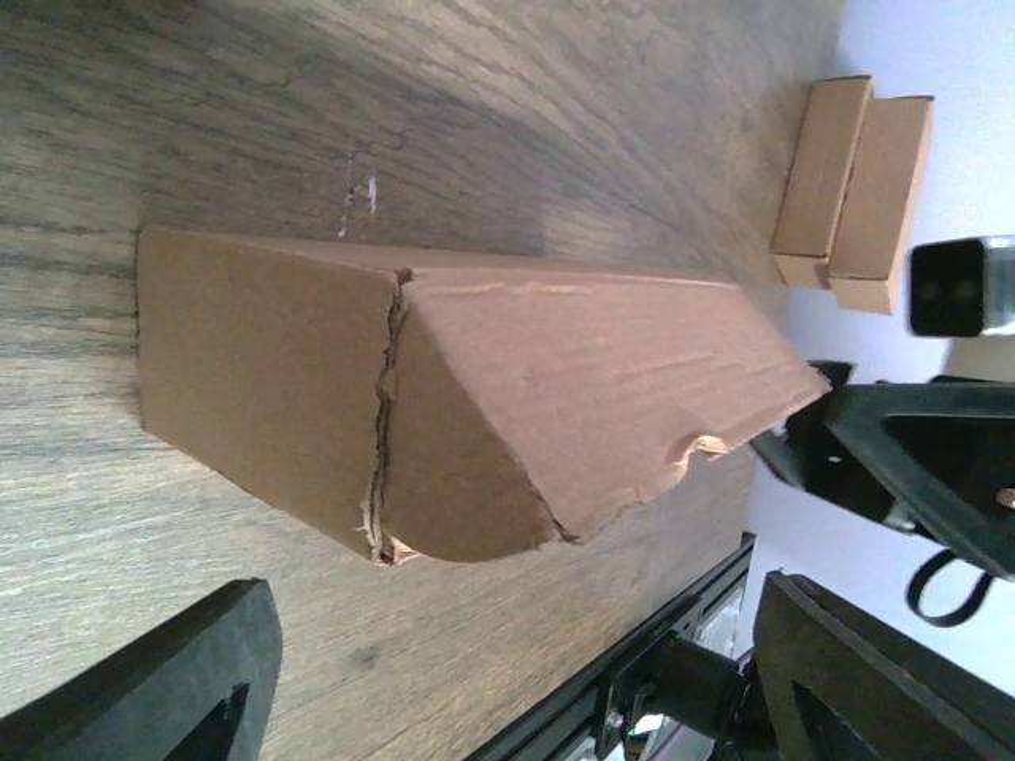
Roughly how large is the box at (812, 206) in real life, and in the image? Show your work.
Real span ≈ 20.0 cm
Edge pixels: (795, 284), (842, 78)
Span in pixels = √((842 - 795)² + (284 - 78)²) = 211 px
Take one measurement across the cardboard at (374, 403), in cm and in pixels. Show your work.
Real span ≈ 14.9 cm
Edge pixels: (142, 385), (757, 433)
Span in pixels = √((757 - 142)² + (433 - 385)²) = 617 px
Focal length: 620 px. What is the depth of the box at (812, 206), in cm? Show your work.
Depth = focal length × real span / span in pixels = 620 × 20.0 / 211 = 58.8 cm
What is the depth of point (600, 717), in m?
0.441
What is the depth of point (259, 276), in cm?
11.9
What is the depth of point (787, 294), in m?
0.685
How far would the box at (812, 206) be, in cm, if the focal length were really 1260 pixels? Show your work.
Depth = focal length × real span / span in pixels = 1260 × 20.0 / 211 = 119.4 cm
